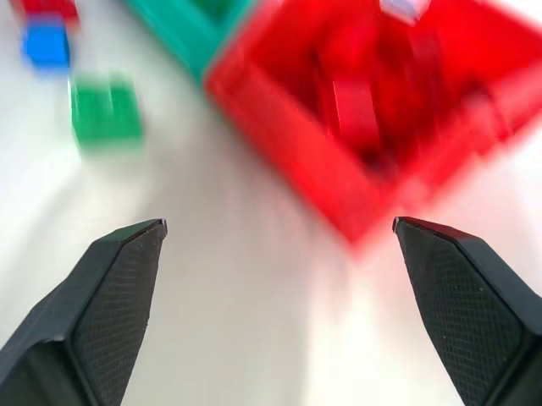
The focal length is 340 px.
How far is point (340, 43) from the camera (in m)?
0.183
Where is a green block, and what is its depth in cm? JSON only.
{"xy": [106, 117], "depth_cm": 16.8}
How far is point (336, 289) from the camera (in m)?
0.160
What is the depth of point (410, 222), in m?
0.096
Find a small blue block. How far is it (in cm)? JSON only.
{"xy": [46, 46], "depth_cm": 19.1}
